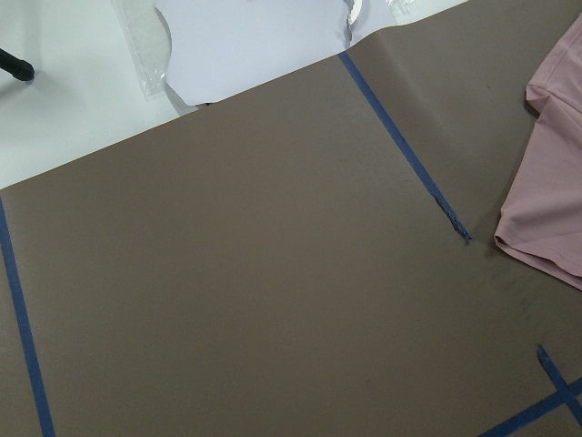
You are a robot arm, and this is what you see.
Work out how far the surface at (x=24, y=300) is from the camera's viewpoint. -> 393 millimetres
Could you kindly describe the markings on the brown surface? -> Straight strips of blue tape
From where this photo was taken, how far away is the surface at (x=395, y=354)? -> 365 millimetres
How far back from the lens is the surface at (x=404, y=409)? -> 349 millimetres
Give me the range from the camera to the blue tape lines at (x=404, y=146). -> 438 millimetres
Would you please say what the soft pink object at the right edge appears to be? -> It appears to be a piece of pink clothing, probably a shirt.
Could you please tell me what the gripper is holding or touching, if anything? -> No gripper is visible in the photo, and nothing can be seen being held.
